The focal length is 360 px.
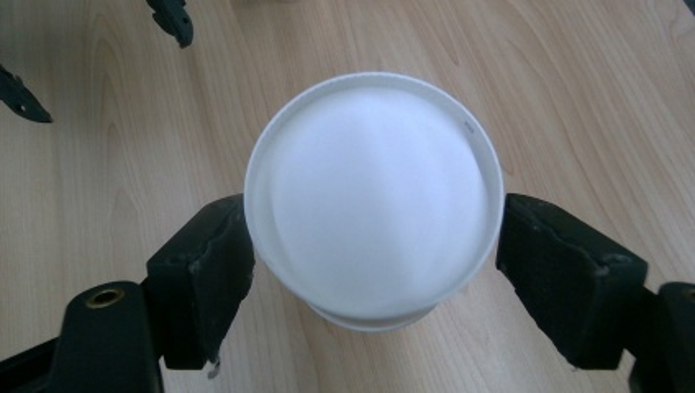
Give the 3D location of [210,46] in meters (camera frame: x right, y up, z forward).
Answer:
(-0.117, 0.129, 0.305)

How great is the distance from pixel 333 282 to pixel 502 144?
0.717 ft

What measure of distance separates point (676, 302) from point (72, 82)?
1.308 feet

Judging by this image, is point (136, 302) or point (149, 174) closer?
point (136, 302)

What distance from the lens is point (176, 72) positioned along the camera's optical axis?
0.986 ft

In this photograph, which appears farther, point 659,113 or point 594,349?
point 659,113

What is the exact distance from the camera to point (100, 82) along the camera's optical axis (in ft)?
0.995

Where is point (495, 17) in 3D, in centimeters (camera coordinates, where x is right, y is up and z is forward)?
(12.3, 14.8, 29.3)

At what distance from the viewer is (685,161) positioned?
25.1 cm

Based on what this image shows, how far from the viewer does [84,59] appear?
12.24 inches

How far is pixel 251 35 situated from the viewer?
12.02 inches

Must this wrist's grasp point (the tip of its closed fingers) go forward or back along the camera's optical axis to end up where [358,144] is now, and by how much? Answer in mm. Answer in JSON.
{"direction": "back", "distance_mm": 31}

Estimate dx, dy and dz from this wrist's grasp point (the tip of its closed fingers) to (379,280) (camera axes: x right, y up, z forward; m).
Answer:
(-0.001, -0.015, -0.023)

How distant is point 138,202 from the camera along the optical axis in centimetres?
27.2

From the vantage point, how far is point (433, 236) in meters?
0.085

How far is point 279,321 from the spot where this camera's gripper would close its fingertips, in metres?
0.160

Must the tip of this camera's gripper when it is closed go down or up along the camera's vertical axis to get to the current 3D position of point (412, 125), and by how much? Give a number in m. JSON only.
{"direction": "up", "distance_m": 0.023}

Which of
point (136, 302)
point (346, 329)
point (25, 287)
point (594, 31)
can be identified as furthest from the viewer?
point (594, 31)

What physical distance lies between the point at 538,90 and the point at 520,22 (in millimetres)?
64

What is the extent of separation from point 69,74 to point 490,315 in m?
0.390

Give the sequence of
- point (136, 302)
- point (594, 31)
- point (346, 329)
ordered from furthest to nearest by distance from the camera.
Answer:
point (594, 31), point (346, 329), point (136, 302)

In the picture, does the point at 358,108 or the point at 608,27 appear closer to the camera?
the point at 358,108

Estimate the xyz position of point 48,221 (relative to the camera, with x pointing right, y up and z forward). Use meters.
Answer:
(-0.230, -0.020, 0.273)

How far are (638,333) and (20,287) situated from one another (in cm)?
35.5

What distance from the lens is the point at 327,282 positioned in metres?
0.090

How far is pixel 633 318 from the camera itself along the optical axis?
65 millimetres

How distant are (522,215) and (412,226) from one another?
0.094ft
